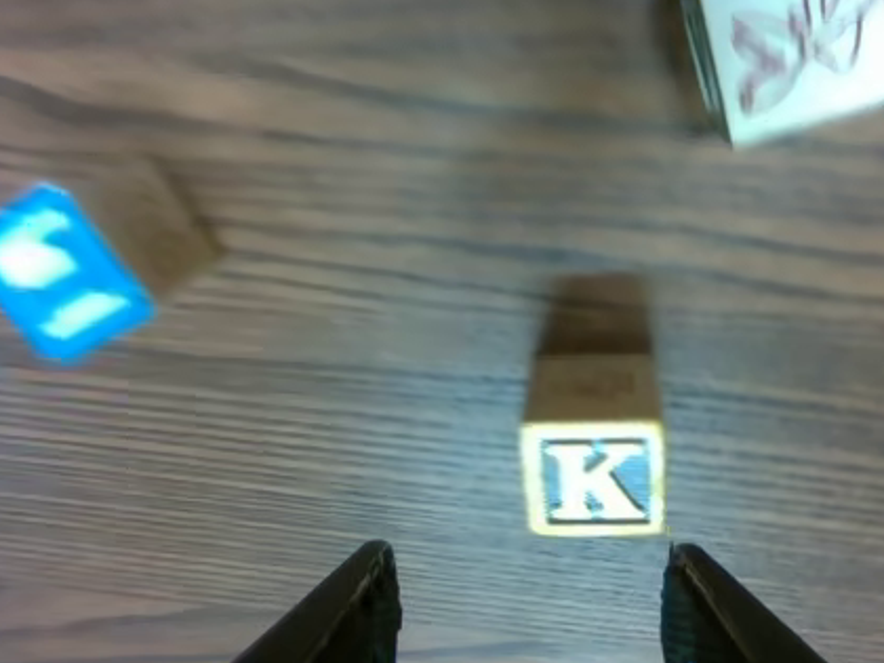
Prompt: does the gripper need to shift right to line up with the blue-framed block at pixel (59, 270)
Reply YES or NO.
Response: NO

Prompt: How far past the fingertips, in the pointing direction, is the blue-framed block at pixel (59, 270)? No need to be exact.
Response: 6 cm or so.

